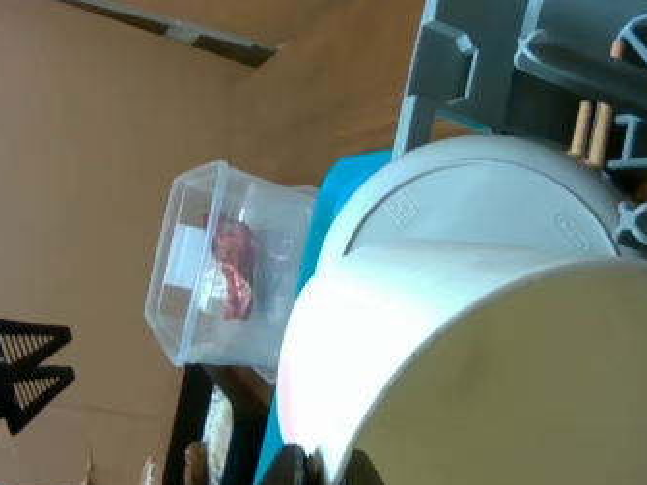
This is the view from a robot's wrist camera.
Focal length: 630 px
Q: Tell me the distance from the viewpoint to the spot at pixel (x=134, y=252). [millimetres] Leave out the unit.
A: 1103
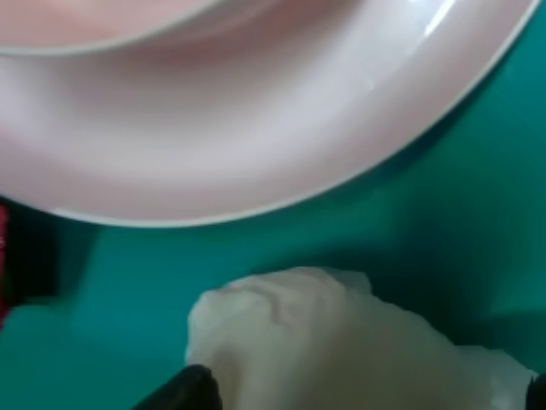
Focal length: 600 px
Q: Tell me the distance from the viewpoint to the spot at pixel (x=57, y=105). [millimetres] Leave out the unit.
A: 147
